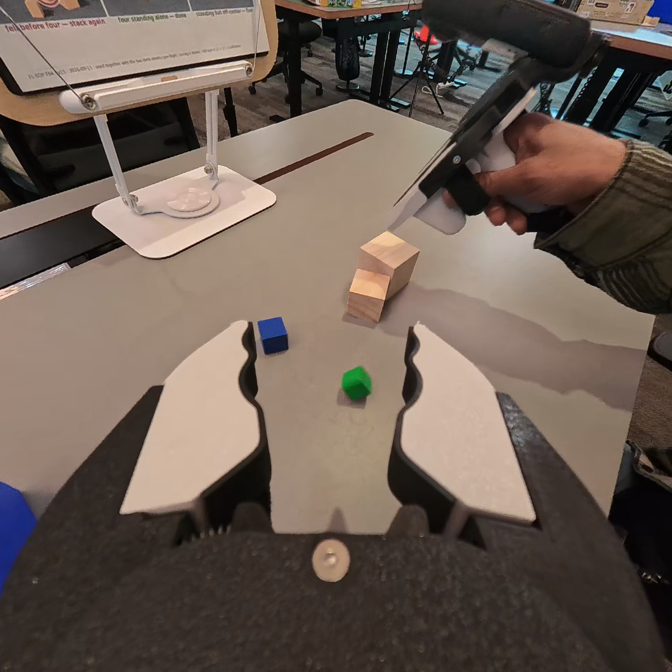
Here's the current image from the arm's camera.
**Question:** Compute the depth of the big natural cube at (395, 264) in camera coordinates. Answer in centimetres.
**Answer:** 34.7 cm.

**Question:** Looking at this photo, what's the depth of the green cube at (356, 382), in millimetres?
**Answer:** 275 mm.

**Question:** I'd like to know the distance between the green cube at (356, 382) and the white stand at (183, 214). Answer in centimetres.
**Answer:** 36.3 cm.

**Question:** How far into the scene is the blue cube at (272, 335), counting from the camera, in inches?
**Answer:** 12.0 in.

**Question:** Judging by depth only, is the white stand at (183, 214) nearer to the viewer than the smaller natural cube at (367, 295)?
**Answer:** Nope.

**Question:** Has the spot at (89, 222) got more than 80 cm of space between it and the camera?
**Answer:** Nope.

